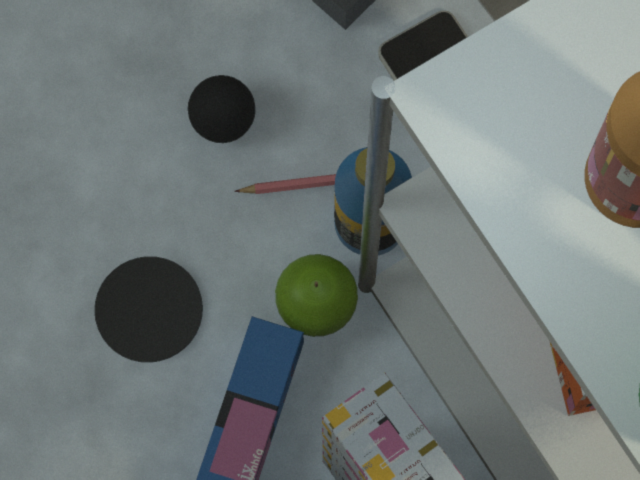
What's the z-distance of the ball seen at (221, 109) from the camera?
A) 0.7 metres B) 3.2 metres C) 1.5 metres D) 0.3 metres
C)
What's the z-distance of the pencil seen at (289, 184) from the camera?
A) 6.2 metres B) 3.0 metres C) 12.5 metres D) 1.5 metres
D)
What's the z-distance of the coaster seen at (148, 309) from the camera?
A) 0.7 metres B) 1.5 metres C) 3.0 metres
B)
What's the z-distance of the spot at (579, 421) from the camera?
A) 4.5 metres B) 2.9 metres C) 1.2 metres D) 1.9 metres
C)
